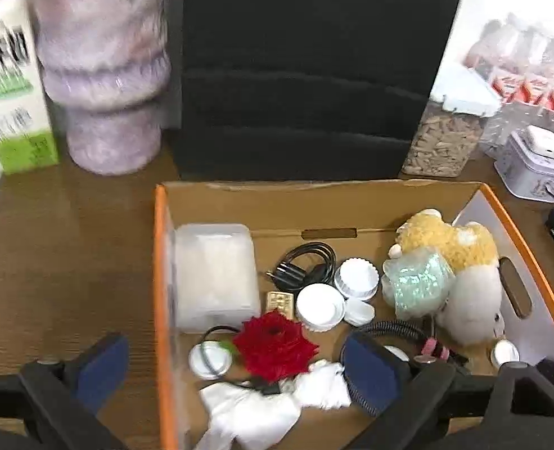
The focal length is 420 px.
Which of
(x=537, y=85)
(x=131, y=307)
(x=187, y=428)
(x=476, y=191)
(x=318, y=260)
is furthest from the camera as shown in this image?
(x=537, y=85)

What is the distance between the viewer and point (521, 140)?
0.517 metres

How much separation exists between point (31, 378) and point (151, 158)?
1.328 feet

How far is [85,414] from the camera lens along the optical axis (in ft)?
0.223

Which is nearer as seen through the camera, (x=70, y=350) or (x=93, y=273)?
(x=70, y=350)

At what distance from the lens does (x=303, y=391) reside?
0.290 meters

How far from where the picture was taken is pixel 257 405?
0.886 ft

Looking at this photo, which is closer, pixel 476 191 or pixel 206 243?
pixel 206 243

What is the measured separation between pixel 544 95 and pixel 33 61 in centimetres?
65.1

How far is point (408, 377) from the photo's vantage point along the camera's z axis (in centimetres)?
10.2

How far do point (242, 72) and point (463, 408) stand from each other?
0.353 metres

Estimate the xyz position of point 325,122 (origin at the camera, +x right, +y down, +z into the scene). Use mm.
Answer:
(52, -107, 430)

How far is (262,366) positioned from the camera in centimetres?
29.0

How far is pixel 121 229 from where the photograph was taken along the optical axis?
0.389 m

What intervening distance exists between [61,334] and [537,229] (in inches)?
22.40

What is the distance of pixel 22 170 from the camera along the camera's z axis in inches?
16.71

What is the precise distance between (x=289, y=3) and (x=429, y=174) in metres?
0.291

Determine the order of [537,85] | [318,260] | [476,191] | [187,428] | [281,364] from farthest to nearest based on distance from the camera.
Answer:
1. [537,85]
2. [476,191]
3. [318,260]
4. [281,364]
5. [187,428]

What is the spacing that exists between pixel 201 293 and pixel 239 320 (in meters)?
0.037

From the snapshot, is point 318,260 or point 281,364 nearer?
point 281,364

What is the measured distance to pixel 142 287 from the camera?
0.349m

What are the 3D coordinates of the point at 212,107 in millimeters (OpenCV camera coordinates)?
(-62, -116, 399)

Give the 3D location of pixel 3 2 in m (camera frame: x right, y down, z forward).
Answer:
(-0.250, -0.214, 0.291)
